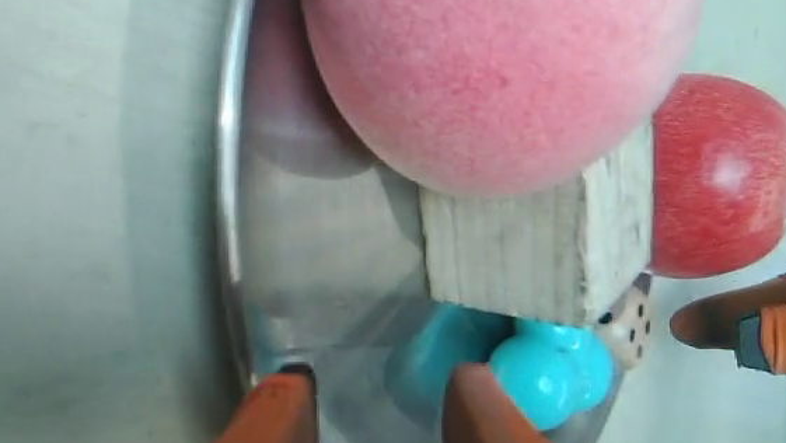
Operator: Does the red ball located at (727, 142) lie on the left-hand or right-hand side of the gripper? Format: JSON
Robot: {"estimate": "right"}
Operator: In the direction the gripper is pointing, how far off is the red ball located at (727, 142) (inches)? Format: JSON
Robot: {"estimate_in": 5}
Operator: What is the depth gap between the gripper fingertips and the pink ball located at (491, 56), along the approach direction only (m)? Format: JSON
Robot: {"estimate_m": 0.02}
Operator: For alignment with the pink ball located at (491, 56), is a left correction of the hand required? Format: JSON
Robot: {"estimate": false}
